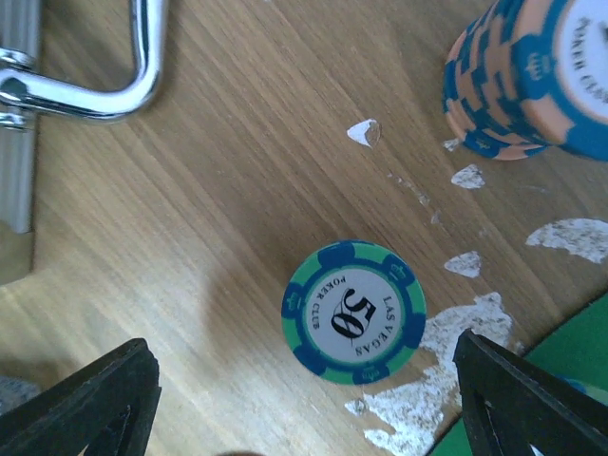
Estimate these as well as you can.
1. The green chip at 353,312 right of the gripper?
yes
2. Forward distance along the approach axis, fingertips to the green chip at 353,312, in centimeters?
1 cm
